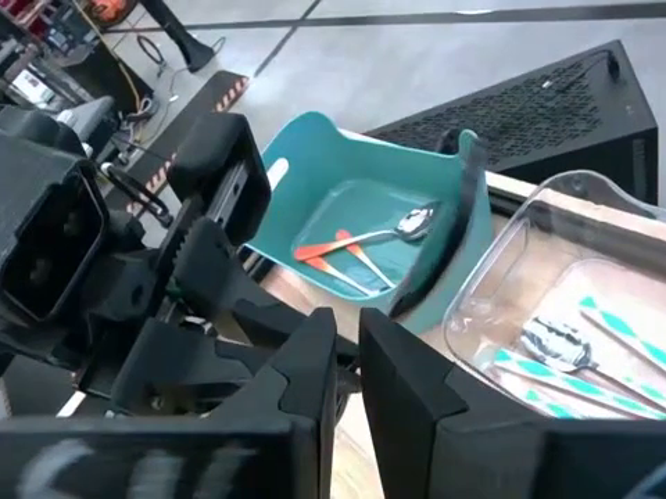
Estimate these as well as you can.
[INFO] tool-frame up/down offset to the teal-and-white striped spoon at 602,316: Down by 116 mm
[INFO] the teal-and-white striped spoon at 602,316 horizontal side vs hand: Right
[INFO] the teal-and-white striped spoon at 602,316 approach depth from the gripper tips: 217 mm
